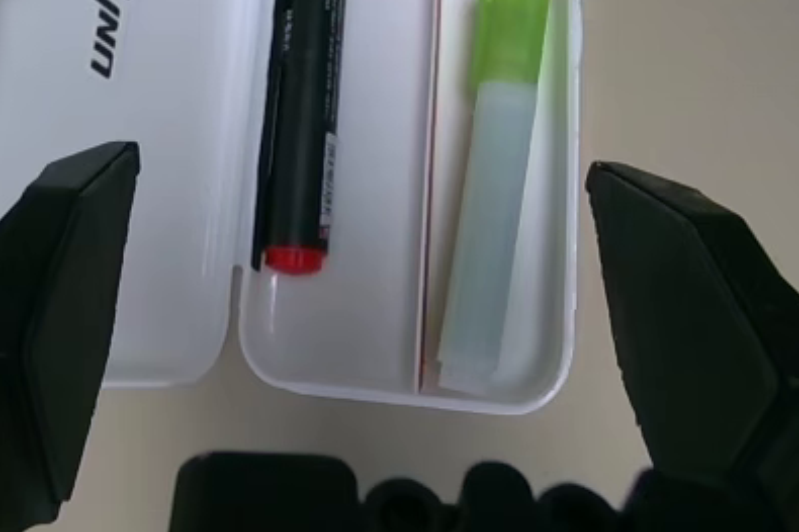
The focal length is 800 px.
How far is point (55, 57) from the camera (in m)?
0.183
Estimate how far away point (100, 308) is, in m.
0.103
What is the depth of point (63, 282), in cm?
8.9
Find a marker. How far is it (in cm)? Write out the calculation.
Pixel: (302, 172)
Edge pixels: (282, 64), (338, 68)
Size in the image = sqrt((338 - 282)^2 + (68 - 64)^2) = 56 px
Real size ≈ 1.6 cm
Distance = focal length * real size / size in the image = 800 * 1.6 / 56 = 22.9 cm
